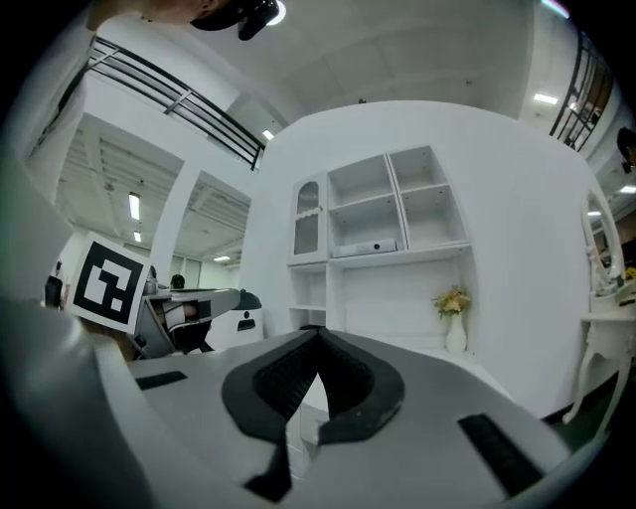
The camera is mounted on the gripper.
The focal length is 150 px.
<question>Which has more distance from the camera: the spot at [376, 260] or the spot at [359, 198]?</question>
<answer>The spot at [359, 198].</answer>
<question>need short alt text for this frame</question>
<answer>Gripper view of a white shelving unit</answer>
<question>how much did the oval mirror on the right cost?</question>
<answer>Can't tell the mirror's price from a photo.</answer>
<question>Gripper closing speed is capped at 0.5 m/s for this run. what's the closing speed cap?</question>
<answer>0.5 m/s</answer>
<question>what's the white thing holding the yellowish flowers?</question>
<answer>a vase</answer>
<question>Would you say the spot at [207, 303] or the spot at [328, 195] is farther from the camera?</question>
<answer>The spot at [328, 195].</answer>
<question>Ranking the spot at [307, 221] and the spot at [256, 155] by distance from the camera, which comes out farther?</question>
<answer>The spot at [256, 155].</answer>
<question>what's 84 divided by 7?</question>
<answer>12</answer>
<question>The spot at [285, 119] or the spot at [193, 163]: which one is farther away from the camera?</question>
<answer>The spot at [285, 119].</answer>
